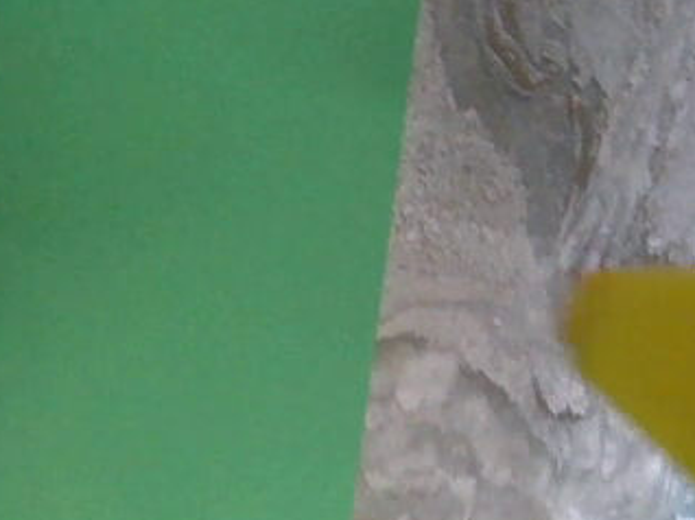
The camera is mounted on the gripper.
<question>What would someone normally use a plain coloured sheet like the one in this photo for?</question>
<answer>It is normally used for crafts, drawing or writing.</answer>
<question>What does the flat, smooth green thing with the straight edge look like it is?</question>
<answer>Paper</answer>
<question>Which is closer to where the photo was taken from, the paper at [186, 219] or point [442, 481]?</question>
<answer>the paper at [186, 219]</answer>
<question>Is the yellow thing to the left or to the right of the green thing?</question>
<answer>Right</answer>
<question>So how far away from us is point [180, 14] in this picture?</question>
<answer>5.6 in</answer>
